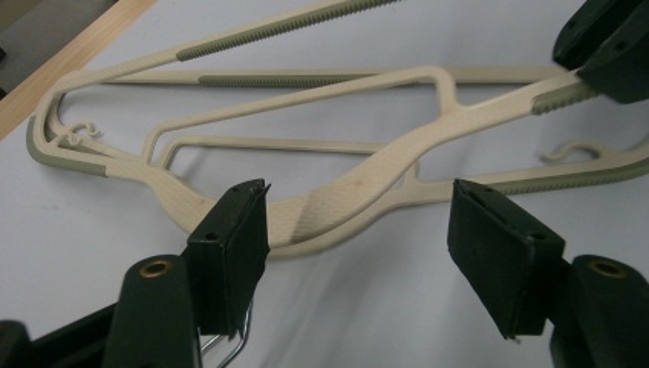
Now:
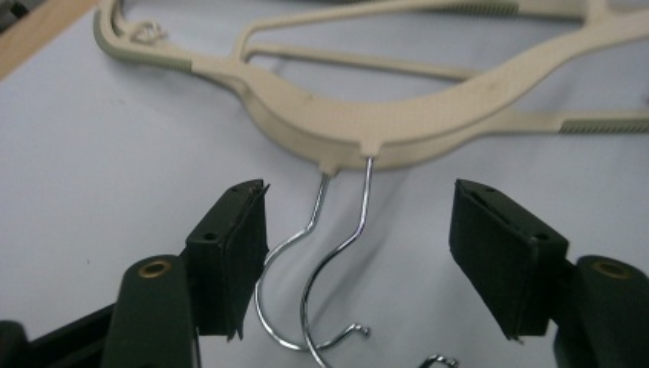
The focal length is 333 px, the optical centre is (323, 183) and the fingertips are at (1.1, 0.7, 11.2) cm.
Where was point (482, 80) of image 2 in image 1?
[350, 177]
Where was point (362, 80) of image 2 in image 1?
[277, 164]
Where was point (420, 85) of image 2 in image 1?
[332, 163]
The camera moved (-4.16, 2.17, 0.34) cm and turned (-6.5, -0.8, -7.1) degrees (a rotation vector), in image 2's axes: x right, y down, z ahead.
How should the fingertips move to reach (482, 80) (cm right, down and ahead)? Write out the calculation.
Match in image 1: (350, 177)
Lens distortion: small
Corrected for the turn = (350, 177) rotated by (6.5, 0.8, 7.1) degrees = (358, 143)
Parallax in x = 358 - 482 = -124 px
Pixels from centre = 358 - 323 = 35 px
Depth = (focal length * move right - pixels from centre * move ahead) / parallax = (333 * (-4.16) - 35 * 0.34) / (-124) = (-1385.28 - 11.9) / (-124) = -1397.18 / (-124) = 11.3 cm
Right of the camera = (x - centre x) * depth / focal length = (482 - 323) * 11.3 / 333 = 5.4 cm
Down from the camera = (y - centre y) * depth / focal length = (80 - 183) * 11.3 / 333 = -3.5 cm
Offset = (right, down, depth) - fingertips = (5.4, -3.5, 11.3) - (1.1, 0.7, 11.2) = (4.3, -4.2, 0.1) cm
Between the fingers? no
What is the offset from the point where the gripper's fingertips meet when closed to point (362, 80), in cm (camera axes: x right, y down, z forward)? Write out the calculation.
Match in image 1: (277, 164)
Lens distortion: small
Corrected for the turn = (277, 164) rotated by (6.5, 0.8, 7.1) degrees = (286, 120)
Parallax in x = 286 - 362 = -76 px
Pixels from centre = 286 - 323 = -37 px
Depth = (focal length * move right - pixels from centre * move ahead) / parallax = (333 * (-4.16) - (-37) * 0.34) / (-76) = (-1385.28 - (-12.58)) / (-76) = -1372.7 / (-76) = 18.1 cm
Right of the camera = (x - centre x) * depth / focal length = (362 - 323) * 18.1 / 333 = 2.1 cm
Down from the camera = (y - centre y) * depth / focal length = (80 - 183) * 18.1 / 333 = -5.6 cm
Offset = (right, down, depth) - fingertips = (2.1, -5.6, 18.1) - (1.1, 0.7, 11.2) = (1.0, -6.3, 6.9) cm
Between the fingers? no
